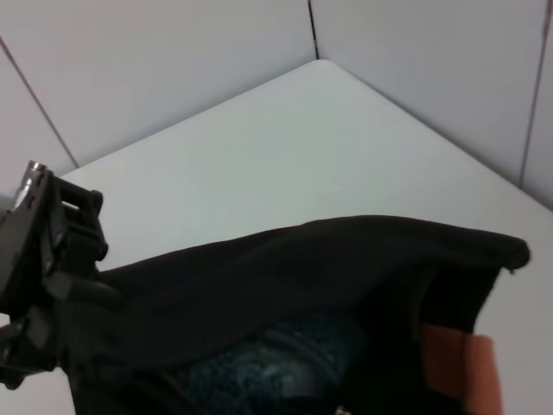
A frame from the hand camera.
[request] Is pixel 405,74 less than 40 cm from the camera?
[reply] No
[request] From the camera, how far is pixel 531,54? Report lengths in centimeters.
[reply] 46.7 cm
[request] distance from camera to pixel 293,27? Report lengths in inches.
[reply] 30.6 in
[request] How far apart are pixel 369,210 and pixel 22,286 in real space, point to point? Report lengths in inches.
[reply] 16.0 in
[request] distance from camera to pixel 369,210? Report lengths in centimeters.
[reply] 56.9 cm
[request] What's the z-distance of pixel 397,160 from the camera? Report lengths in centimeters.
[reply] 61.7 cm
